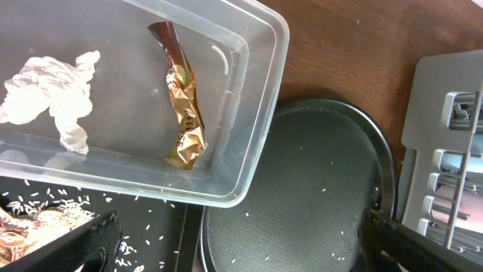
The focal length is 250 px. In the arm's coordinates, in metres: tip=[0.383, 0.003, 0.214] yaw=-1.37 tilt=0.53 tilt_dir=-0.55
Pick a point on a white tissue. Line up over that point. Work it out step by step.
White tissue: at (49, 85)
Spot straight below the gripper: (176, 153)
Error right in the image ≈ -0.111 m
Error up in the image ≈ 0.066 m
Image right, in the arm's axes = (cos(yaw), sin(yaw)) = (cos(-1.37), sin(-1.37)) = (0.199, -0.980)
Image up, in the arm's axes = (-sin(yaw), cos(yaw)) = (0.980, 0.199)
Move = error right × image right + error up × image up = -0.111 × (0.199, -0.980) + 0.066 × (0.980, 0.199) = (0.043, 0.122) m
New position = tip + move = (0.383, 0.003) + (0.043, 0.122) = (0.426, 0.125) m
Distance to move = √(0.043² + 0.122²) = 0.129 m
Lined up before moving (within 0.02 m)? 0.129 ≥ 0.02, so no
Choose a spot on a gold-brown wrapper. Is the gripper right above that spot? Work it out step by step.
Gold-brown wrapper: at (189, 148)
Spot straight below the gripper: (176, 153)
Error right in the image ≈ 0.013 m
Error up in the image ≈ 0.005 m
Image right, in the arm's axes = (cos(yaw), sin(yaw)) = (cos(-1.37), sin(-1.37)) = (0.199, -0.980)
Image up, in the arm's axes = (-sin(yaw), cos(yaw)) = (0.980, 0.199)
Move = error right × image right + error up × image up = 0.013 × (0.199, -0.980) + 0.005 × (0.980, 0.199) = (0.007, -0.012) m
New position = tip + move = (0.383, 0.003) + (0.007, -0.012) = (0.390, -0.009) m
Distance to move = √(0.007² + (-0.012)²) = 0.014 m
Lined up (within 0.02 m)? 0.014 < 0.02, so yes
